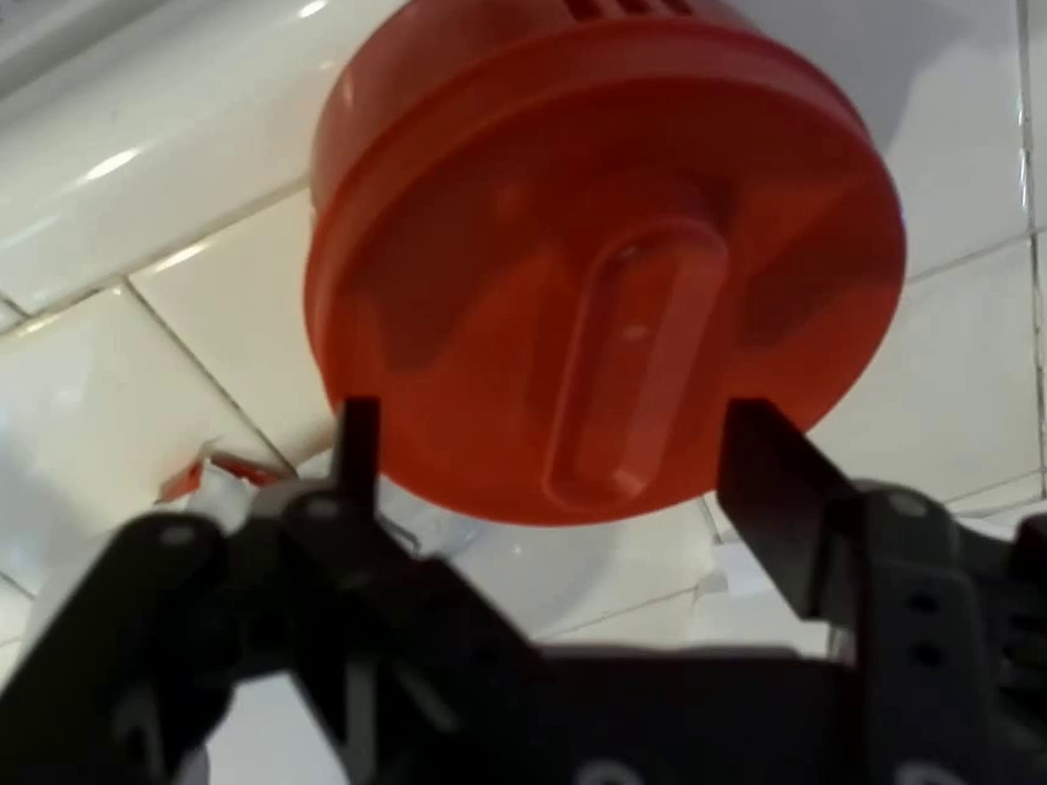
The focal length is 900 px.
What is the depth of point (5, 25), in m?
0.224
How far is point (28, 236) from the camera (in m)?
0.228
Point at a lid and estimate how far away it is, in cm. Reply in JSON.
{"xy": [606, 253], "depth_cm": 15.6}
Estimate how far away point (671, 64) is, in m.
0.150
